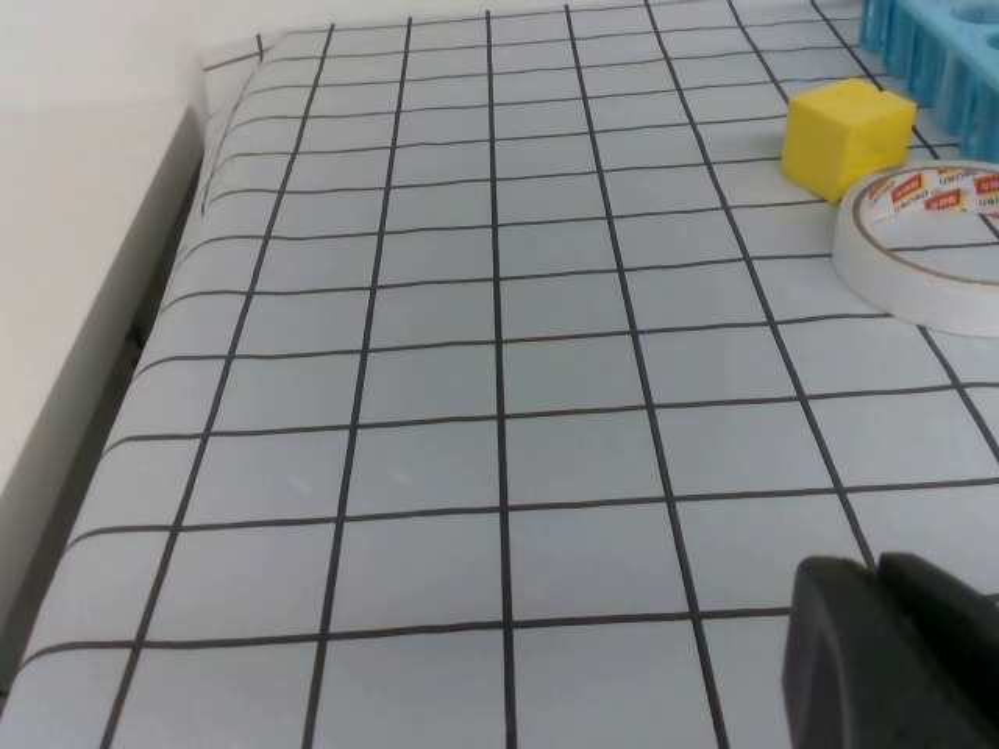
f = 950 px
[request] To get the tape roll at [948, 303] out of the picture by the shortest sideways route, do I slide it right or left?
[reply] right
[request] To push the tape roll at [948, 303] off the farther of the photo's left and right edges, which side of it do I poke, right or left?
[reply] right
